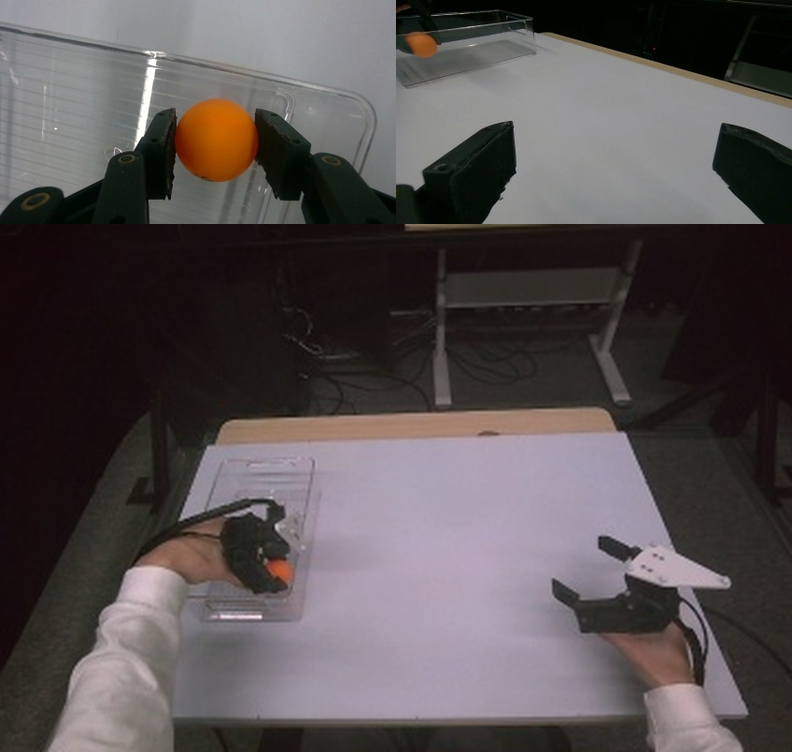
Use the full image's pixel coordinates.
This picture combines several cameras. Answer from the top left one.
Who's closer to the camera, point x=44, y=27 or point x=340, y=178?
point x=340, y=178
Checking: how far is point x=381, y=69 from my camera right now in cm?
around 13.5 centimeters
How far does point x=128, y=128 lie from the point of view of this shot in cm?
around 16.6 centimeters
how far away is point x=77, y=131 from the camera in this shot
Answer in cm.
around 17.4 centimeters
Is the gap between the camera and point x=342, y=29 smaller than 7 centimeters? Answer yes or no.
no
Estimate the camera's range to point x=227, y=36. Answer in cm.
around 14.6 centimeters
